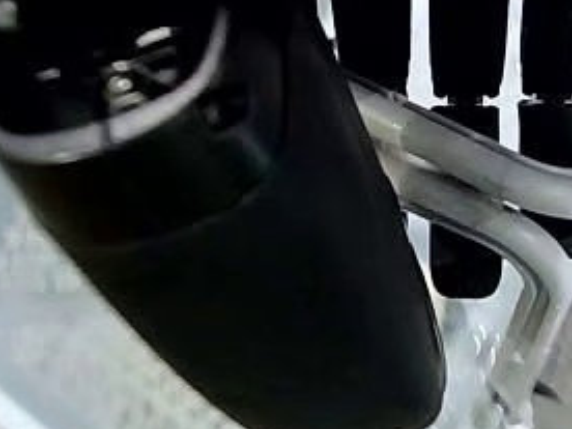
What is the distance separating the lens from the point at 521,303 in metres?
0.133

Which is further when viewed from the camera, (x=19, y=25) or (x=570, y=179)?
(x=570, y=179)

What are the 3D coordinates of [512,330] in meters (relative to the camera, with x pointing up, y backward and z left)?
(-0.028, -0.145, -0.055)

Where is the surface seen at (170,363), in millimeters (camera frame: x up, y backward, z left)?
(-18, -81, 13)

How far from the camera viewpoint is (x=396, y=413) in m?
0.093

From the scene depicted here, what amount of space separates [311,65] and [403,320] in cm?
3.9

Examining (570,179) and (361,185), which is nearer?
(361,185)

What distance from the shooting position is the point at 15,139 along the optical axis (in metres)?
0.058

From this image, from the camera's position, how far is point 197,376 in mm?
81

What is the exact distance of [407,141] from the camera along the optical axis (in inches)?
4.14

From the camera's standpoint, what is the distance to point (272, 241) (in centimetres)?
6.6

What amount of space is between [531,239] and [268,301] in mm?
60

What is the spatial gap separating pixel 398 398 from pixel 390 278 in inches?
0.88

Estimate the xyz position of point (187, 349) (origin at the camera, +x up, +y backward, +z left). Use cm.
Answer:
(-1.5, -7.6, 1.1)

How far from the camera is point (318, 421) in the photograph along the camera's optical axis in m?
0.089

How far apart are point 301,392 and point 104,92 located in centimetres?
4.5

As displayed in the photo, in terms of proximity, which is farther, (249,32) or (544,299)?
(544,299)

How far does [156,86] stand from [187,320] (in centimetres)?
2.7

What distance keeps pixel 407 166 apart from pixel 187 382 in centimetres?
4.9

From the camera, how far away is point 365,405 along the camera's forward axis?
0.089 m

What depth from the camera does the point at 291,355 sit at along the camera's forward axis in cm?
7.8
